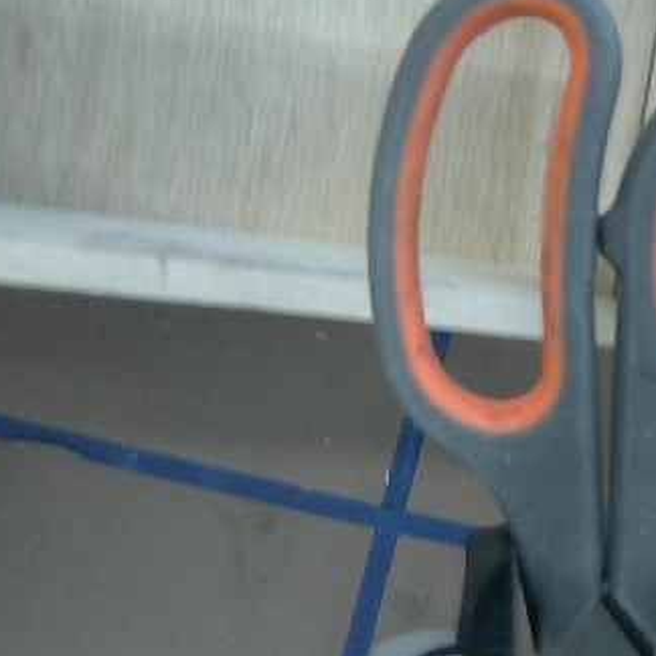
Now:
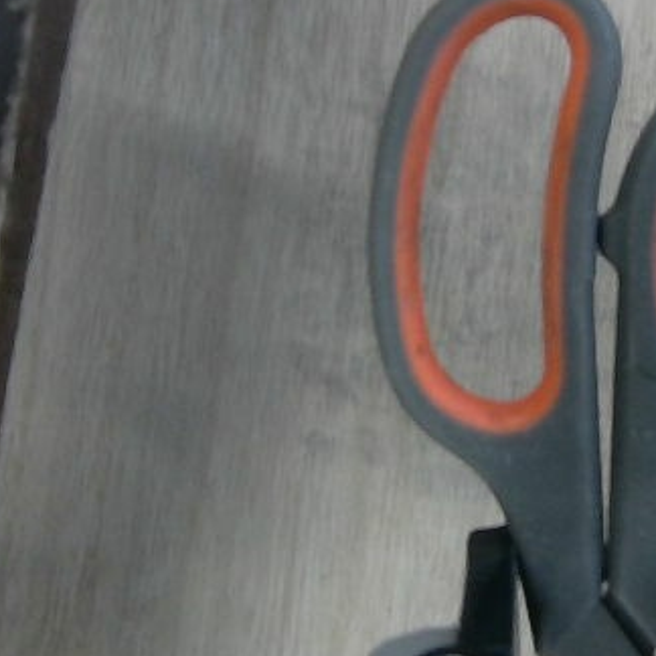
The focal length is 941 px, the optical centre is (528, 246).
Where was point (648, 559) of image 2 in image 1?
moved
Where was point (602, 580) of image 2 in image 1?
moved
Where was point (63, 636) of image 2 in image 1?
out of view
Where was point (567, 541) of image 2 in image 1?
moved
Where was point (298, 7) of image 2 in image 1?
out of view
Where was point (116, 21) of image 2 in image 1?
out of view
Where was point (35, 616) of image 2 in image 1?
out of view
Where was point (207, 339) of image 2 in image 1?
out of view
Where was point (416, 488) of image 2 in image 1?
out of view
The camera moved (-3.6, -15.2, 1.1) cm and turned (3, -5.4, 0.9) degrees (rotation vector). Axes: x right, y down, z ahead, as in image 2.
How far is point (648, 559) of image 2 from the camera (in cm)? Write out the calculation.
Same point in image 1: it moved, so can't triangulate
Depth by eye: about 14.5 cm
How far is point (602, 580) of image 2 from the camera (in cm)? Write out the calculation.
Same point in image 1: it moved, so can't triangulate
Depth by eye: about 14.7 cm
